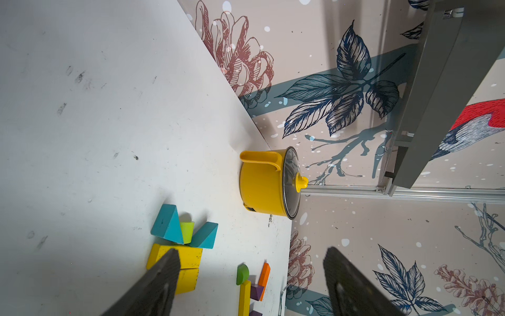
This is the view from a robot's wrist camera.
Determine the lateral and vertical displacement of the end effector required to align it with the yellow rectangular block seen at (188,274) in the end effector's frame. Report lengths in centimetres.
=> left 10.1 cm, then down 20.1 cm
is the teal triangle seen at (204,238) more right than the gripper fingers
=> no
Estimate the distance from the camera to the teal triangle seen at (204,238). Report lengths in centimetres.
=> 30.3 cm
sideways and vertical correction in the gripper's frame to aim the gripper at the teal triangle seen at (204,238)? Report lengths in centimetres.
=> left 8.1 cm, then down 16.9 cm
